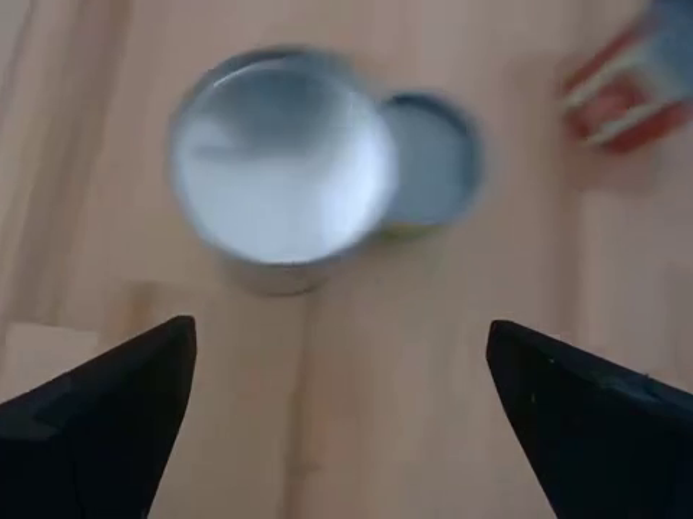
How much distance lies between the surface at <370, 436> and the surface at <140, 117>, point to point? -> 7.5in.
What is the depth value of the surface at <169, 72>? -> 9.1in.
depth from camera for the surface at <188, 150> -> 5.2in.
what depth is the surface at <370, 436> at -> 8.5in.
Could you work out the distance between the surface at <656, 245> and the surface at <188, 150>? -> 9.6in.
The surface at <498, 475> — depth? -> 8.8in.
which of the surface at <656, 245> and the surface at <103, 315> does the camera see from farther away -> The surface at <656, 245>.
